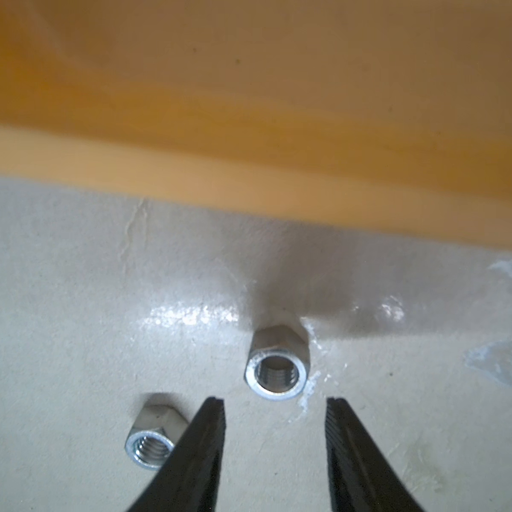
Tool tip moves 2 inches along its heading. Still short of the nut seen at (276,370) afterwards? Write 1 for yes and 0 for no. 0
